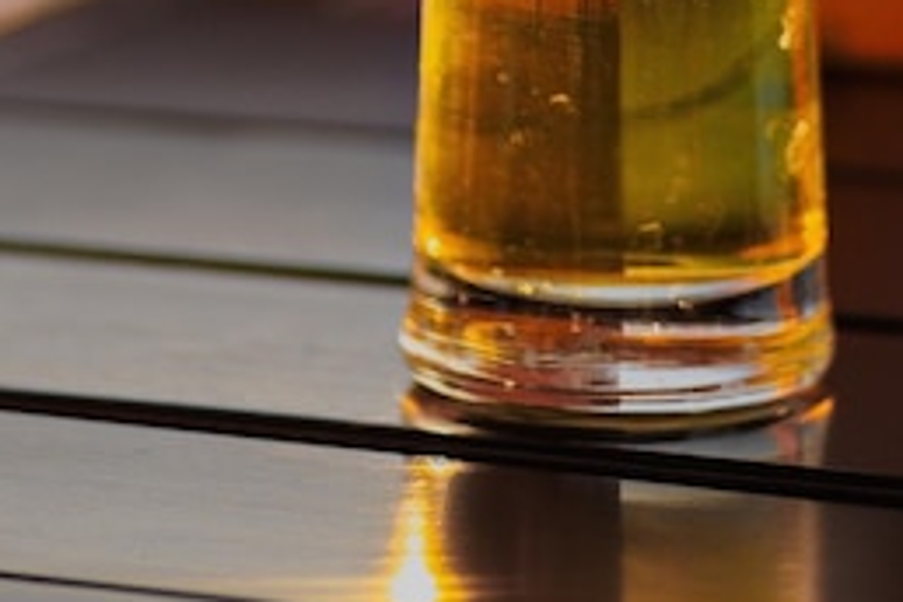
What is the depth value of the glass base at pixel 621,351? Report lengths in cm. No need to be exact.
80 centimetres
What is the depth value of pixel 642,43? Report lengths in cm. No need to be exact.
80 centimetres
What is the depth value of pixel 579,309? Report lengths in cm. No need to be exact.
80 centimetres
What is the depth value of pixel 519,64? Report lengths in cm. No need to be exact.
81 centimetres
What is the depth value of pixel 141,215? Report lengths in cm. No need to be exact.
92 centimetres
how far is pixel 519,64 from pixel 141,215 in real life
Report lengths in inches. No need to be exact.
5 inches
